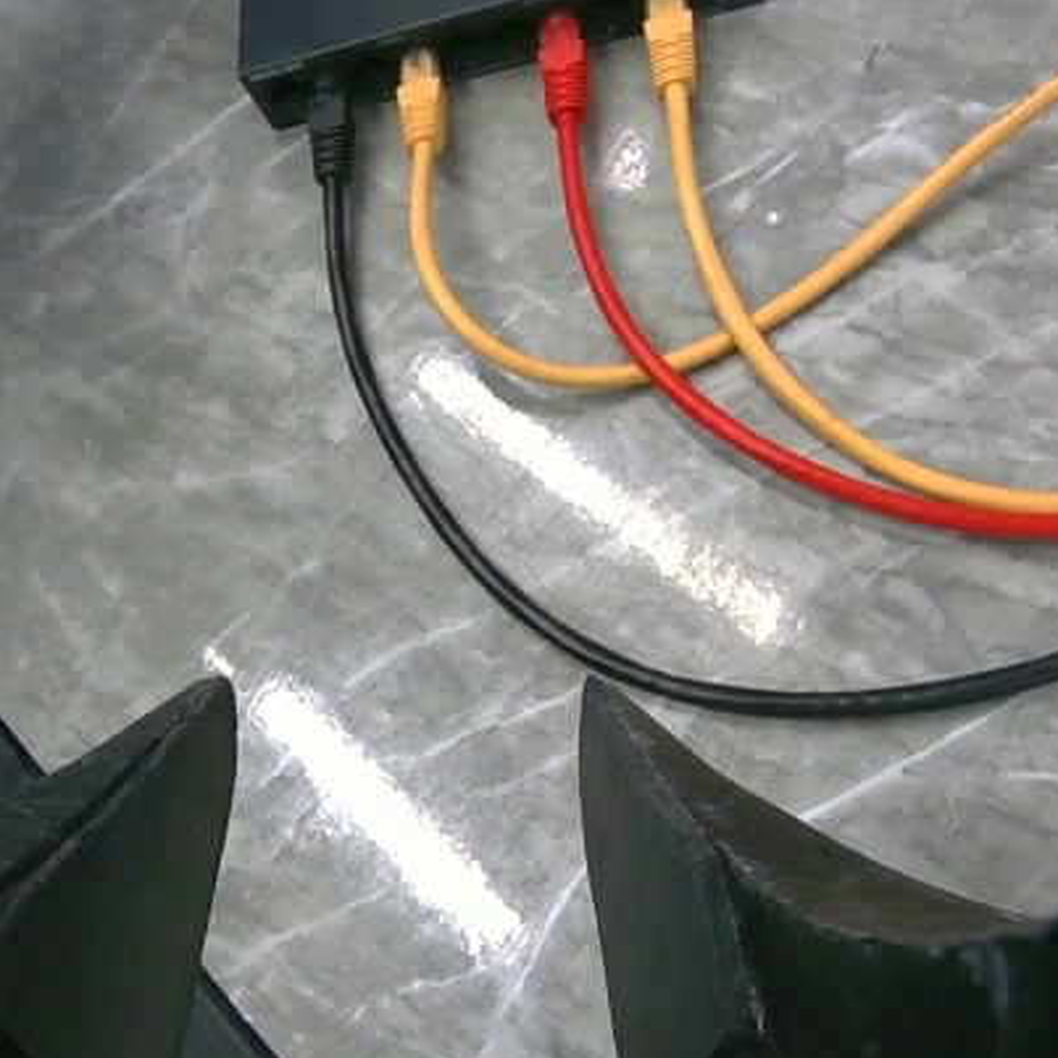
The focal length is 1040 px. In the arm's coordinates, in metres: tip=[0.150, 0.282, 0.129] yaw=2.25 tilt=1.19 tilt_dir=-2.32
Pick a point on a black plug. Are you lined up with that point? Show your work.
Black plug: pixel (327, 119)
Where the gripper would land if lowered straight down: (583, 788)
Gap right in the picture ≈ -0.068 m
Gap up in the picture ≈ 0.201 m
Picture right, in the arm's axes = (cos(yaw), sin(yaw)) = (cos(2.25), sin(2.25)) = (-0.628, 0.778)
Picture up, in the arm's axes = (-sin(yaw), cos(yaw)) = (-0.778, -0.628)
Move = gap right × picture right + gap up × picture up = -0.068 × (-0.628, 0.778) + 0.201 × (-0.778, -0.628) = (-0.114, -0.179) m
New position = tip + move = (0.150, 0.282) + (-0.114, -0.179) = (0.036, 0.103) m
Length of the move = √((-0.114)² + (-0.179)²) = 0.212 m
Lined up (within 0.02 m)? 0.212 ≥ 0.02, so no
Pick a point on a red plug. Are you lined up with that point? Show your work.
Red plug: pixel (564, 56)
Where the gripper would land if lowered straight down: (583, 788)
Gap right in the picture ≈ 0.007 m
Gap up in the picture ≈ 0.203 m
Picture right, in the arm's axes = (cos(yaw), sin(yaw)) = (cos(2.25), sin(2.25)) = (-0.628, 0.778)
Picture up, in the arm's axes = (-sin(yaw), cos(yaw)) = (-0.778, -0.628)
Move = gap right × picture right + gap up × picture up = 0.007 × (-0.628, 0.778) + 0.203 × (-0.778, -0.628) = (-0.162, -0.122) m
New position = tip + move = (0.150, 0.282) + (-0.162, -0.122) = (-0.012, 0.160) m
Length of the move = √((-0.162)² + (-0.122)²) = 0.203 m
Lined up (within 0.02 m)? 0.203 ≥ 0.02, so no
